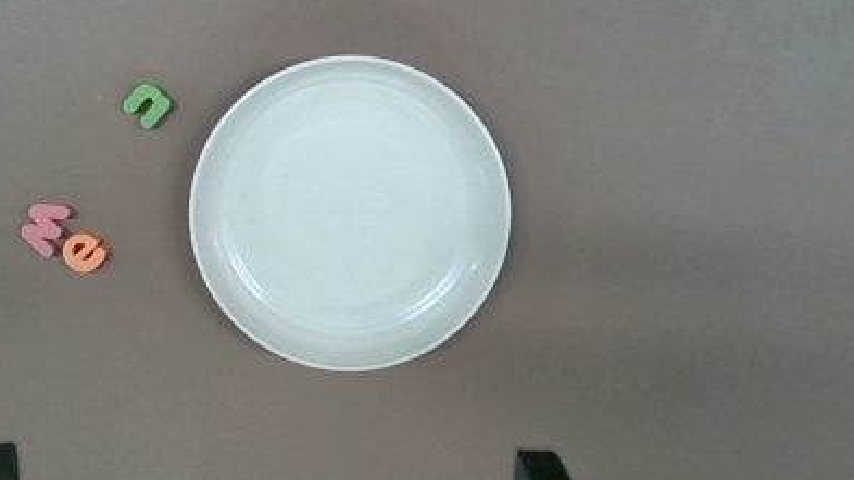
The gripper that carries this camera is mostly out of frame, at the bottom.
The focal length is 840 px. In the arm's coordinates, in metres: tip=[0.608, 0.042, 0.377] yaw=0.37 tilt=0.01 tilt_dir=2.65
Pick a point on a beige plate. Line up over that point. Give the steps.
Beige plate: at (350, 211)
Going straight down, the gripper lands at: (309, 191)
Gap right in the picture ≈ 0.026 m
Gap up in the picture ≈ -0.013 m
Picture right, in the arm's axes = (cos(yaw), sin(yaw)) = (cos(0.37), sin(0.37)) = (0.932, 0.362)
Picture up, in the arm's axes = (-sin(yaw), cos(yaw)) = (-0.362, 0.932)
Move = gap right × picture right + gap up × picture up = 0.026 × (0.932, 0.362) + (-0.013) × (-0.362, 0.932) = (0.029, -0.003) m
Goal = tip + move = (0.608, 0.042) + (0.029, -0.003) = (0.637, 0.039) m
Length of the move = √(0.029² + (-0.003)²) = 0.029 m
Lined up before the move (within 0.02 m)? 0.029 ≥ 0.02, so no
